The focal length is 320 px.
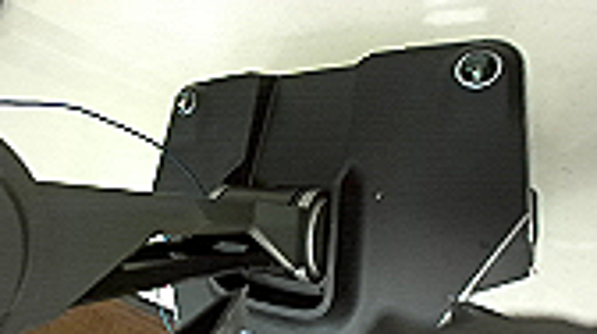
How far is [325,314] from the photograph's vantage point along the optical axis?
42.8cm

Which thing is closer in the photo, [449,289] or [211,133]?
[449,289]

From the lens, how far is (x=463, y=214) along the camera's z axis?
40.4 cm

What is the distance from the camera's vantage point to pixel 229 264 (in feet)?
1.154

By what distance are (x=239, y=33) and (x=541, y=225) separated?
89.1 centimetres

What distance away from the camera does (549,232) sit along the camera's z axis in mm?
571

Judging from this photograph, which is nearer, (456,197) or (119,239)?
(119,239)

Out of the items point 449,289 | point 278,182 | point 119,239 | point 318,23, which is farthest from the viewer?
point 318,23

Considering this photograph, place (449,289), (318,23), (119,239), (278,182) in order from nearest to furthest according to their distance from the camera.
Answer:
1. (119,239)
2. (449,289)
3. (278,182)
4. (318,23)

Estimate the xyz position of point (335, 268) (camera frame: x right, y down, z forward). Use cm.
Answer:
(5.1, 13.9, 43.7)

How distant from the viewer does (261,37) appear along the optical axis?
93.4 cm

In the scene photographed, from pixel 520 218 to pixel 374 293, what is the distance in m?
0.197

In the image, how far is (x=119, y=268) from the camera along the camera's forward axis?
245mm

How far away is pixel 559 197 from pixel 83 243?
0.706 meters

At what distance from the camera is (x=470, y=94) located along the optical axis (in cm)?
42.8

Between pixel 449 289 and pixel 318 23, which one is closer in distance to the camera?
pixel 449 289

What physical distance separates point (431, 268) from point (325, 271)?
13.6 cm

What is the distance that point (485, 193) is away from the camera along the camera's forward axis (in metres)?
0.399

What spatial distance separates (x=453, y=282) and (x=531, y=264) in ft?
0.294

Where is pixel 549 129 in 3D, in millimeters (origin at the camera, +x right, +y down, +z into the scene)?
(464, -67, 593)

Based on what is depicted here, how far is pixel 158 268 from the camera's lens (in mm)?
277

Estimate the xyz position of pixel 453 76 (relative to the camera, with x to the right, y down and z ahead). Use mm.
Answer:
(213, -124, 441)

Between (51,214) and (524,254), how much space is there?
1.489ft
